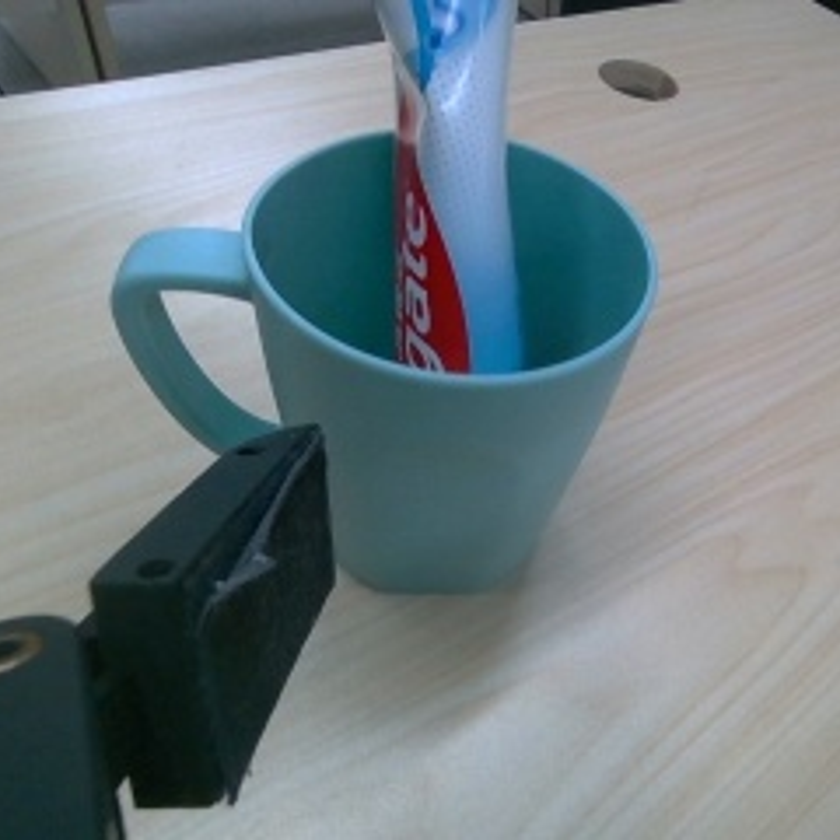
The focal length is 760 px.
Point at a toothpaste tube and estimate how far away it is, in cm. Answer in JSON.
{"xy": [453, 302], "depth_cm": 16.4}
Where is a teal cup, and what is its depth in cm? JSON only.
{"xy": [456, 446], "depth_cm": 15.2}
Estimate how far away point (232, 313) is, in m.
0.277
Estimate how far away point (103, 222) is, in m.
0.295
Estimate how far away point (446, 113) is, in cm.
15.1
